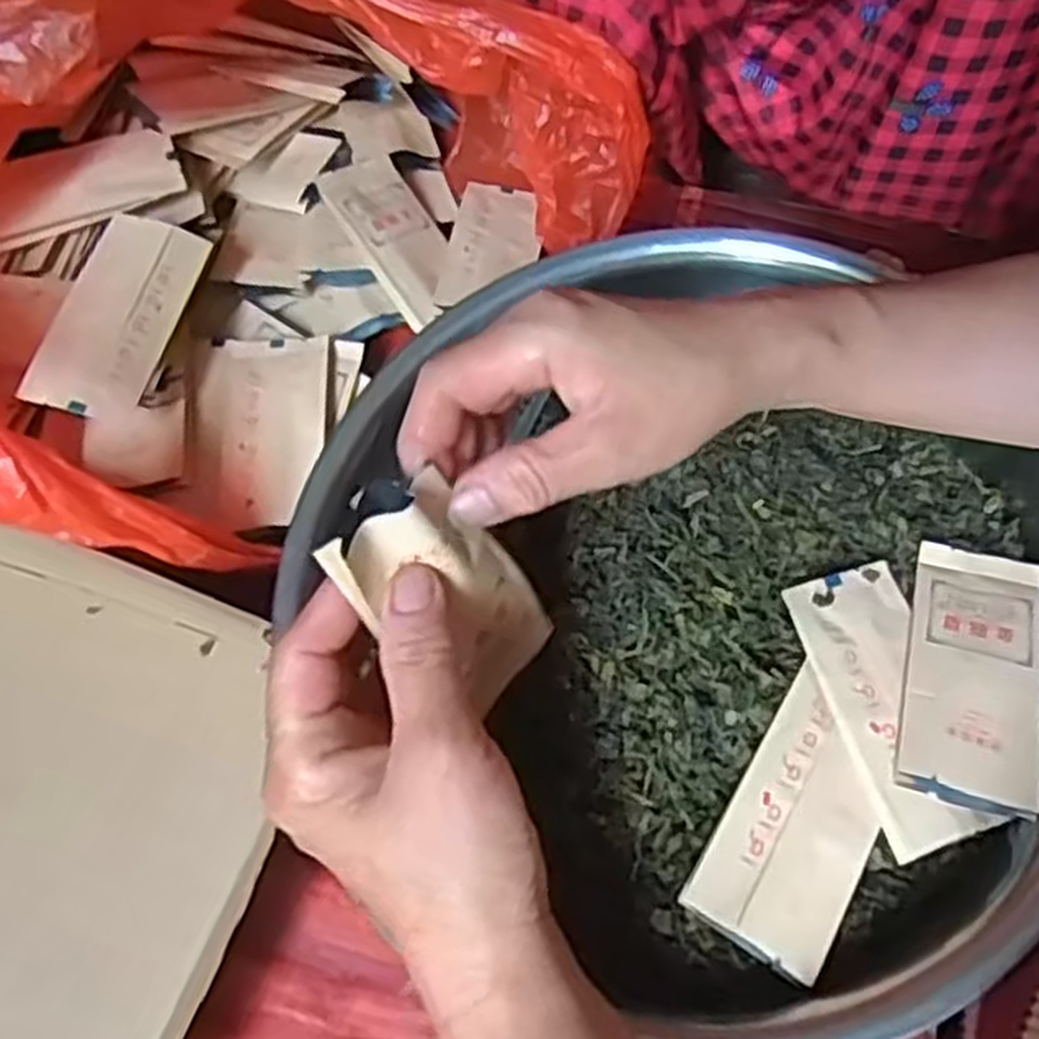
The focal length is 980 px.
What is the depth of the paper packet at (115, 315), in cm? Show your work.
Edge pixels: (164, 223), (70, 412)
True size ≈ 10.7 cm
Size in the image = √((164 - 70)² + (412 - 223)²) = 211 px
Depth = focal length · true size / size in the image = 980 · 10.7 / 211 = 49.7 cm
